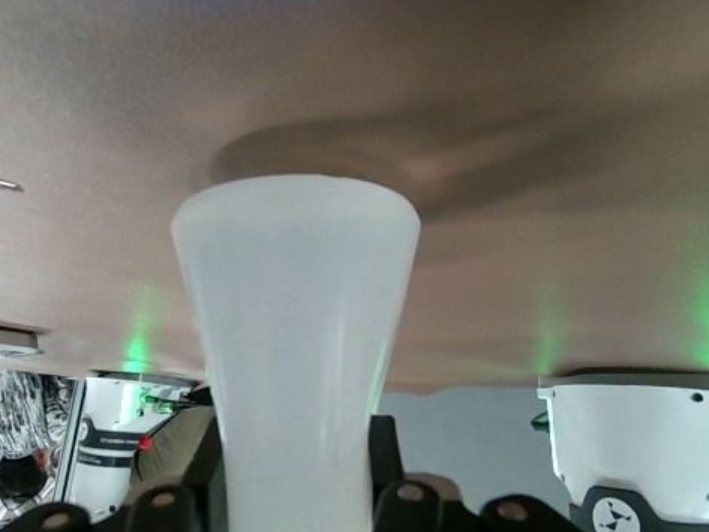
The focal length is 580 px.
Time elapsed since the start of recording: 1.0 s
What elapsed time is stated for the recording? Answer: 1.0 s
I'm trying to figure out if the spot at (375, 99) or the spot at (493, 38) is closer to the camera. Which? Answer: the spot at (493, 38)
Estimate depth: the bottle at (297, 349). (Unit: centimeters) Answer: 13.4 centimeters
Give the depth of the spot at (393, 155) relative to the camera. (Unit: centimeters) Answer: 13.7 centimeters
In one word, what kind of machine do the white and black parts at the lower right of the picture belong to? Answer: Robot
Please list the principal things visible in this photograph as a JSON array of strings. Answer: ["translucent white tapered object", "black gripper fingers", "brownish tabletop", "white and black robotic equipment", "green light patches", "crinkled silvery material"]
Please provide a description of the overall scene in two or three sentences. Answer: A tall, translucent white object that is wider at one end stands between the dark fingers of a gripper, against a brownish tabletop that appears at the top of the inverted view. White and black robotic equipment is visible at the lower left and lower right, and patches of green light fall on the tabletop. Crinkled, silvery material can be seen at the far left.
